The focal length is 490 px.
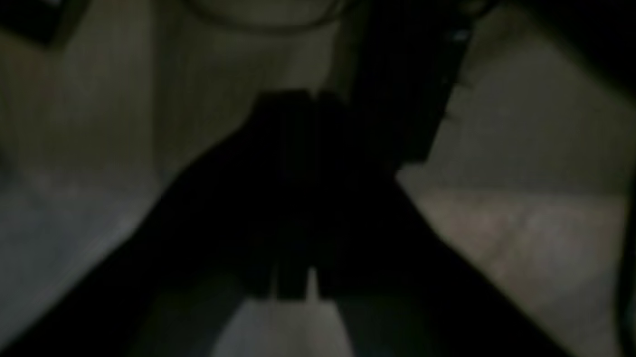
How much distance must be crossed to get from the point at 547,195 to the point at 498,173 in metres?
0.110

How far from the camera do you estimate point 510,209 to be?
34.90 inches

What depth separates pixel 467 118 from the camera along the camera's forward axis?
77.0 cm

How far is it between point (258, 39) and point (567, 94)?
18.56 inches

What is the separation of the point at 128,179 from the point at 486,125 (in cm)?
56.8

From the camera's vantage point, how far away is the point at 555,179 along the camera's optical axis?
33.65 inches

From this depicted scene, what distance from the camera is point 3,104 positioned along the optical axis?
663 mm

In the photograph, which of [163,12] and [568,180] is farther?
[568,180]

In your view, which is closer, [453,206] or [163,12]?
[163,12]

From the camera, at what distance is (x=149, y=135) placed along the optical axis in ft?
2.356

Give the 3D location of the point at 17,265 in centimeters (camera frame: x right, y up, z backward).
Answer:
(-53.5, -15.5, -84.8)

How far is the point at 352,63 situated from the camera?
684 mm

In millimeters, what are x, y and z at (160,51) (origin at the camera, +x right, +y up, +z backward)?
(-213, 171, -644)

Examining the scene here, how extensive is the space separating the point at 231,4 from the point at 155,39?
0.113 metres

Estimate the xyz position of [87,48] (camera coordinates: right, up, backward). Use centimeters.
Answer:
(-30.8, 17.4, -62.9)

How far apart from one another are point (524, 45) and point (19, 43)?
688mm

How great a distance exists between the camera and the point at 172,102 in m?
0.690

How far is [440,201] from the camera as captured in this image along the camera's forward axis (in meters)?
0.863

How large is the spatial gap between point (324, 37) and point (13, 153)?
49.5cm

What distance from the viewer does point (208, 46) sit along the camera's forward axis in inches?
25.39

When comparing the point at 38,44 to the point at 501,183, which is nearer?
the point at 38,44
